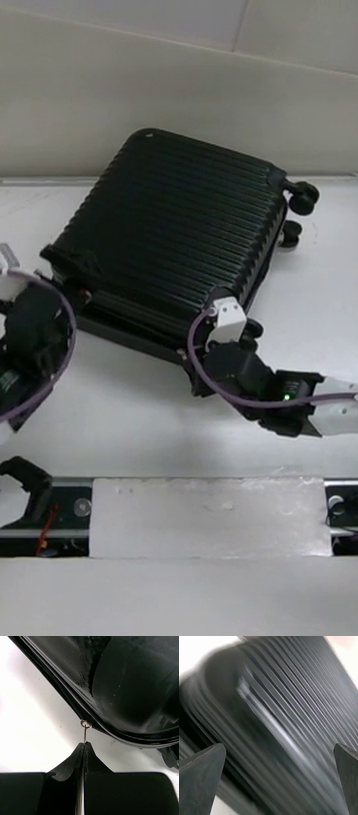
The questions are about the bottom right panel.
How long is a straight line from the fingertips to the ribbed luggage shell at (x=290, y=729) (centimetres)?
9.6 cm.
